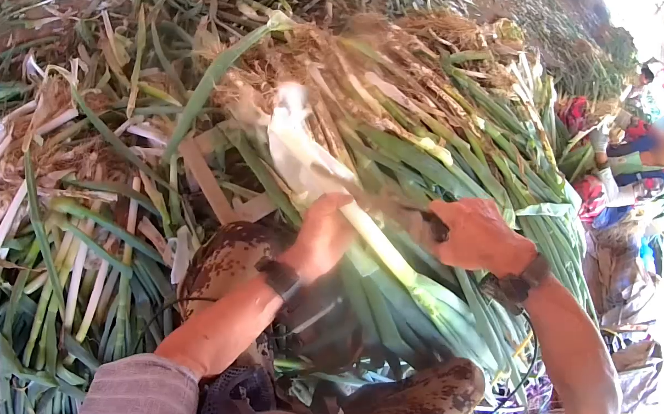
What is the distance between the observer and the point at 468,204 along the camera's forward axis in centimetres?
40.2

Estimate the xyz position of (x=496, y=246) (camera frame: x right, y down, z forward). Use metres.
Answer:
(0.188, 0.049, 0.357)

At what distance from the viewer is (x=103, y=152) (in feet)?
2.270

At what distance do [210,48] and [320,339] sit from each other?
65.4cm

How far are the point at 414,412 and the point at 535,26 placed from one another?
4.366 meters

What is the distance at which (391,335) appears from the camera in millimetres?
592

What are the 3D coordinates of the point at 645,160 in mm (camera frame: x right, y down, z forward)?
(1473, -168, 1062)

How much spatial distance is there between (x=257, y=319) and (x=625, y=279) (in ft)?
8.100

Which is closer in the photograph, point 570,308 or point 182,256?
point 570,308

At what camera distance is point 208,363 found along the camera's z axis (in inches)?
13.97

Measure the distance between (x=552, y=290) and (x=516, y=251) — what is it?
0.064 meters

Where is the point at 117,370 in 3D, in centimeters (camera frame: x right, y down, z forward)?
(-22.8, 18.0, 27.5)

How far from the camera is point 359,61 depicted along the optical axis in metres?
0.740

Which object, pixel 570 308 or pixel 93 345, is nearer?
pixel 570 308

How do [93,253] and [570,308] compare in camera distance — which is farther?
[93,253]

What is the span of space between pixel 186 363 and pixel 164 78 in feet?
2.966

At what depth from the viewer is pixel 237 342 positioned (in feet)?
1.284

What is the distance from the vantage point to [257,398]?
1.430 ft

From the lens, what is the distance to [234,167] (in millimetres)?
947

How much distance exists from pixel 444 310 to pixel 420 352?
0.119m

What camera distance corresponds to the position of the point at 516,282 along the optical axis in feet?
1.077
